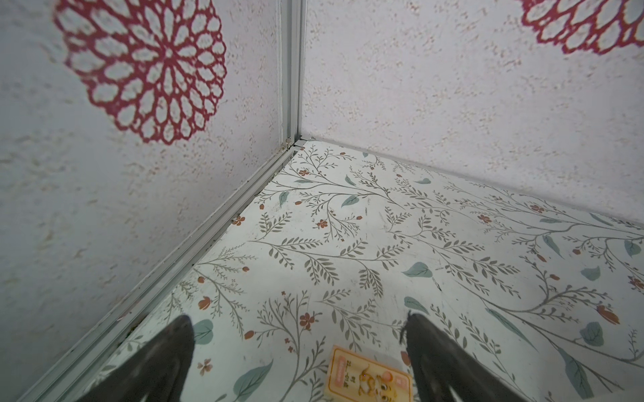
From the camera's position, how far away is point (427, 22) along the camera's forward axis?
1.059 feet

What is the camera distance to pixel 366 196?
0.347 m

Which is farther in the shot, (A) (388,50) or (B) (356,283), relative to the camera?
(A) (388,50)

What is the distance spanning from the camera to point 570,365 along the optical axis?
187mm

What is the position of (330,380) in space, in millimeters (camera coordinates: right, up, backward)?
(18, -128, -169)

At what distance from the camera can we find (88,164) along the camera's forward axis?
0.638 ft

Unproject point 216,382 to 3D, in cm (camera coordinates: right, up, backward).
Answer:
(-6.9, -13.3, -17.4)

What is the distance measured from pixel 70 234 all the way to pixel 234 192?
0.654 ft

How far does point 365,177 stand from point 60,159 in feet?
1.177

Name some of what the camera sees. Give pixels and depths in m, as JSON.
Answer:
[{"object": "small orange card", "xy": [369, 379], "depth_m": 0.170}]

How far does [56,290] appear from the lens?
198mm

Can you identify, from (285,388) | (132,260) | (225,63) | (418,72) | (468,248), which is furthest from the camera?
(418,72)

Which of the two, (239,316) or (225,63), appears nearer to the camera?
(239,316)

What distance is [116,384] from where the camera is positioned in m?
0.059

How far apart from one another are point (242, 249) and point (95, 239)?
137mm

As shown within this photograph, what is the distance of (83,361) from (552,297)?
44.6 cm

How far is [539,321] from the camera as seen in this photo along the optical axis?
8.35 inches

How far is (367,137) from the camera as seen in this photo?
446 millimetres
